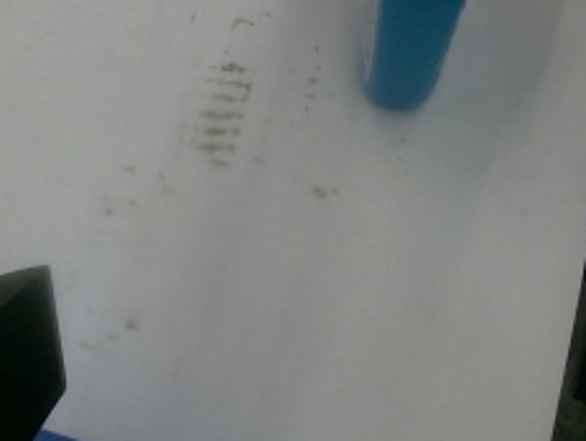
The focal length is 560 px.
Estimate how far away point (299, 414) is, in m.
0.331
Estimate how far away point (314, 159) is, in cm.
35.2
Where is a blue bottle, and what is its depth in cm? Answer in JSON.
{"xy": [403, 59], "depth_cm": 29.4}
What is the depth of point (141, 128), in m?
0.369
